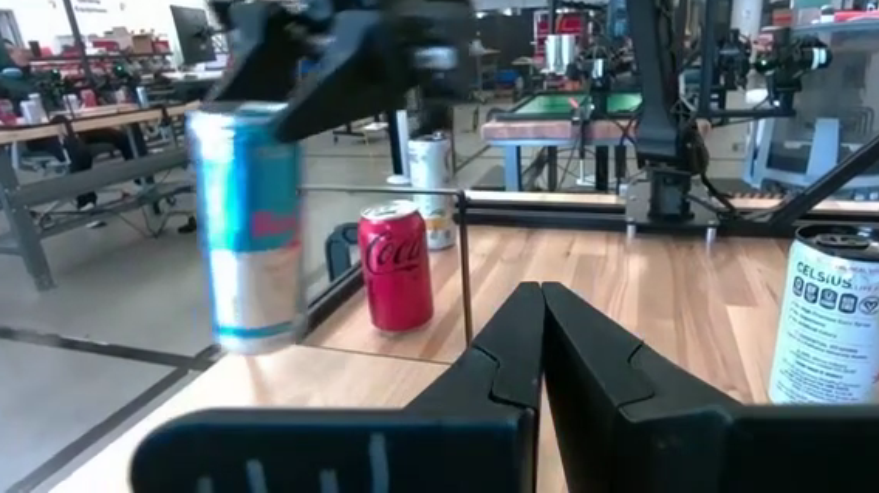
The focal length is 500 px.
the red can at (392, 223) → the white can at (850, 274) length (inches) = 13.8
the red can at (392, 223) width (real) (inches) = 2.4
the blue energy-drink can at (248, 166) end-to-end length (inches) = 5.2
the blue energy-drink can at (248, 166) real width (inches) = 1.9
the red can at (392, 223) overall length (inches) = 5.0
